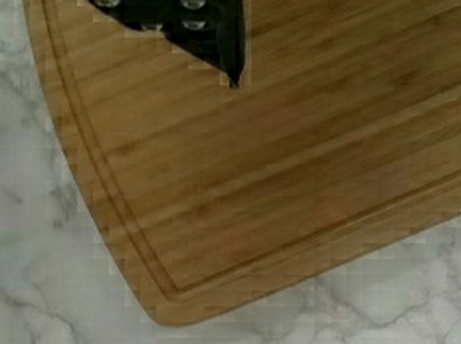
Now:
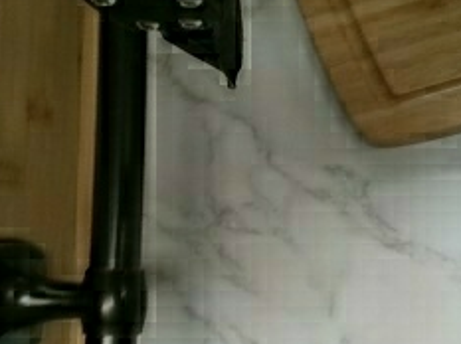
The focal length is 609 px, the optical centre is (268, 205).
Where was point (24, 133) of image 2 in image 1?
out of view
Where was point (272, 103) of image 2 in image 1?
[84, 300]
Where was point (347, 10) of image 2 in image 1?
[133, 222]
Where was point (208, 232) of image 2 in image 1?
out of view
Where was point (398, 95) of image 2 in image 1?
[181, 288]
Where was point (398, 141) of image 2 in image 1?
[187, 324]
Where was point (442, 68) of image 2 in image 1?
[212, 261]
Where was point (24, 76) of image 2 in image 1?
out of view
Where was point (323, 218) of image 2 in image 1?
out of view
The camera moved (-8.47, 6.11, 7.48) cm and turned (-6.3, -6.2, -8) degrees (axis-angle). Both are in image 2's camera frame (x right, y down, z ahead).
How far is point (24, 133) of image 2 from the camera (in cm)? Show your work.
In image 1: out of view, so can't triangulate
Depth by eye ≈ 28.4 cm
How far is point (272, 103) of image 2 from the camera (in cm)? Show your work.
In image 1: (84, 300)
Lens distortion: small
Without the rotation = (84, 300) rotated by (6.3, 6.2, 8) degrees = (149, 210)
Disparity in x = 149 - 272 = -123 px
Pixels from centre = 149 - 268 = -119 px
Depth = (focal length × move right - pixels from centre × move ahead) / disparity = (609 × (-8.47) - (-119) × 7.48) / (-123) = (-5158.23 - (-890.12)) / (-123) = -4268.11 / (-123) = 34.7 cm
